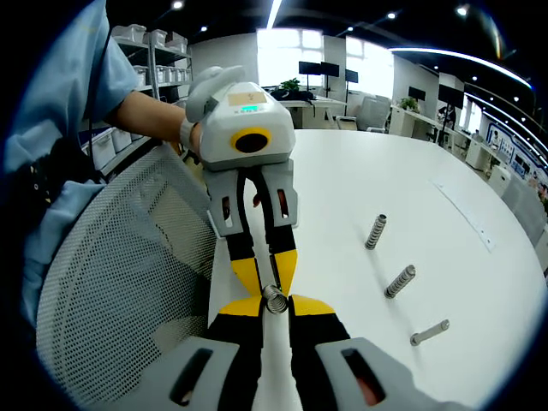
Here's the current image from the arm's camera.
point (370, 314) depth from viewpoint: 0.169m.
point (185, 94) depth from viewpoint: 2.569m.
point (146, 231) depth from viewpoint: 0.201m.
